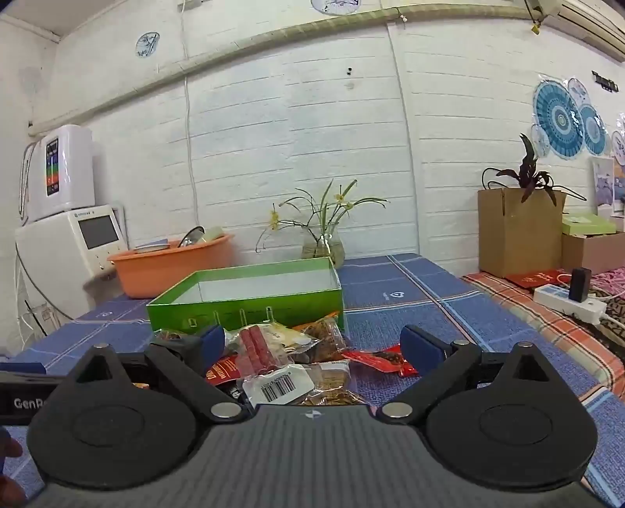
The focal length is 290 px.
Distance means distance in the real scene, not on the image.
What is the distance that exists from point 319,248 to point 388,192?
0.912ft

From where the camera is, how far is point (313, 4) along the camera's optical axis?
698mm

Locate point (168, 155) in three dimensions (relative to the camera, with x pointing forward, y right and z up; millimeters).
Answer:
(818, -472, 320)

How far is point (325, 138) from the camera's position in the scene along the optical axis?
0.797 meters

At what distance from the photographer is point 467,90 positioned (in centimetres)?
73.8

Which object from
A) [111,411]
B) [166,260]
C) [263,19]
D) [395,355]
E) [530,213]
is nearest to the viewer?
[111,411]

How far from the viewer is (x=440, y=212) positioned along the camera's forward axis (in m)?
0.821

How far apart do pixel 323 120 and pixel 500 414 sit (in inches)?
33.64

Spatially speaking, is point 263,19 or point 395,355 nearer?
point 395,355

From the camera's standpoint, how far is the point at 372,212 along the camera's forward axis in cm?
83.3

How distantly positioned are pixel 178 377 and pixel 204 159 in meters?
0.874

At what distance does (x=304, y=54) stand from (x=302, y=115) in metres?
0.211

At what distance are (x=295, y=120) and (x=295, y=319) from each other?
0.637 metres

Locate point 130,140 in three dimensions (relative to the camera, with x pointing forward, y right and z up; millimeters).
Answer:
(808, -641, 394)

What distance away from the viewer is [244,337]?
0.280 m

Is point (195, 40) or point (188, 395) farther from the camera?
point (195, 40)

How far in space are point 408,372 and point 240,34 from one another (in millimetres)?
1009

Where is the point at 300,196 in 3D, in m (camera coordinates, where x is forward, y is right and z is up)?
(0.832, -0.042, 0.168)

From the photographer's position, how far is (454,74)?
730 mm

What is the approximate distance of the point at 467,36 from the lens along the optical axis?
2.268ft

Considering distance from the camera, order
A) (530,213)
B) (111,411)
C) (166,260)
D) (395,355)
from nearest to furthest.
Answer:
(111,411), (395,355), (166,260), (530,213)

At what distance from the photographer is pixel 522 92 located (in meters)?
0.719

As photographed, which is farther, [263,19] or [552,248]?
[263,19]
